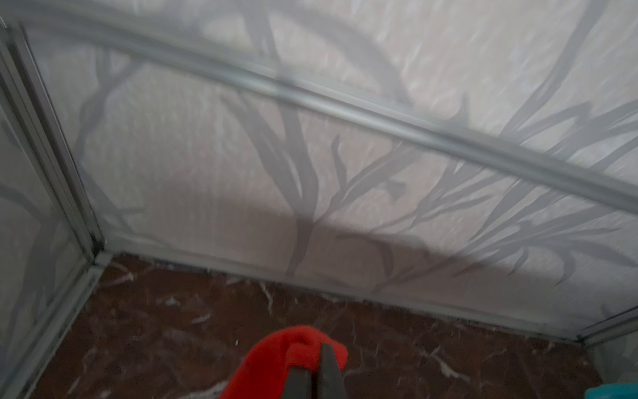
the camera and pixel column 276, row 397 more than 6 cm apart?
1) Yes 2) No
1

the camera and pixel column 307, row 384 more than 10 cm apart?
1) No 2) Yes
1

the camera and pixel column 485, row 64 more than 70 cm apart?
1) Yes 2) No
2

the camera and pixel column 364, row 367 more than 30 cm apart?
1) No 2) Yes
2

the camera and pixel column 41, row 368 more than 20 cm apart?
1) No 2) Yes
2

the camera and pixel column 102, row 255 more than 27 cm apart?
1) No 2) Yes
2

